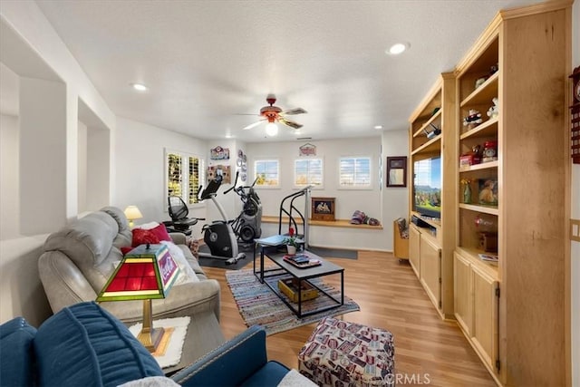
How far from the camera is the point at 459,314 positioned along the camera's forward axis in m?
2.29

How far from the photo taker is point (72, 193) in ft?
6.97

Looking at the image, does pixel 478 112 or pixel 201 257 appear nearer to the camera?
pixel 478 112

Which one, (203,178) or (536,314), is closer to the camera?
(536,314)

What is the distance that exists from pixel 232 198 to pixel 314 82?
407cm

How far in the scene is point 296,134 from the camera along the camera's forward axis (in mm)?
5324

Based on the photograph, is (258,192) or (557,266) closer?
(557,266)

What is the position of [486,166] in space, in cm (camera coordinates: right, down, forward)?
(153, -21, 190)

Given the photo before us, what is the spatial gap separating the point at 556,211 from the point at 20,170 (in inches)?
149

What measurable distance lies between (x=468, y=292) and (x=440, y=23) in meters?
2.12

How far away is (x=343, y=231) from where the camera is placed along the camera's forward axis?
5.33 meters

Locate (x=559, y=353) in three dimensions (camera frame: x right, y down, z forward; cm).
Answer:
(168, 99, 152)

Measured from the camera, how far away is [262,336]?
49.2 inches

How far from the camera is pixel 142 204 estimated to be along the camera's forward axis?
4402 mm

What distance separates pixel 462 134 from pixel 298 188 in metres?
4.15

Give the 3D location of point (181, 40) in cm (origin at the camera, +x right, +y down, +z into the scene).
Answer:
(-83, -117, 187)

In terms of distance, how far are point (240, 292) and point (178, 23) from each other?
282cm

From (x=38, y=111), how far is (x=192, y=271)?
70.6 inches

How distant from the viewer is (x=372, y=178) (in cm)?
561

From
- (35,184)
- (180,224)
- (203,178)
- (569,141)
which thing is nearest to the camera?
(569,141)

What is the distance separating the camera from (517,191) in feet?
5.24

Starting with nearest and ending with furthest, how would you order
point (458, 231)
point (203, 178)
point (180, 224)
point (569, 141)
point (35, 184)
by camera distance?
1. point (569, 141)
2. point (35, 184)
3. point (458, 231)
4. point (180, 224)
5. point (203, 178)

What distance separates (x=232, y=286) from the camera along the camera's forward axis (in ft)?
10.7
